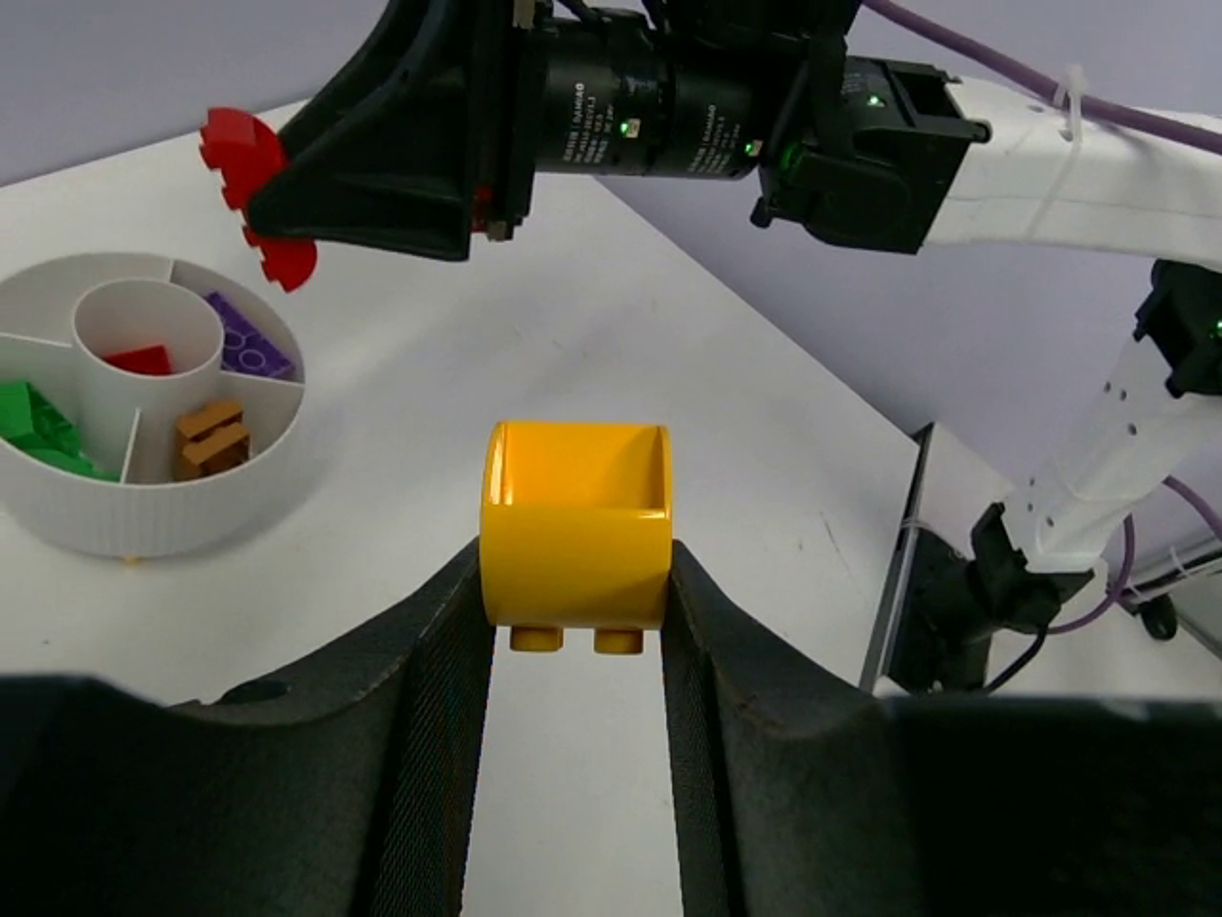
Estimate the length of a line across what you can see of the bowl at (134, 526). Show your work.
Actual size ≈ 16.4 cm
Edge pixels: (152, 255), (152, 558)
Apparent size = 558 - 255 = 303 px
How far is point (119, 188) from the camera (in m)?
0.53
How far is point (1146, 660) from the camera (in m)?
0.84
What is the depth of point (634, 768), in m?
0.47
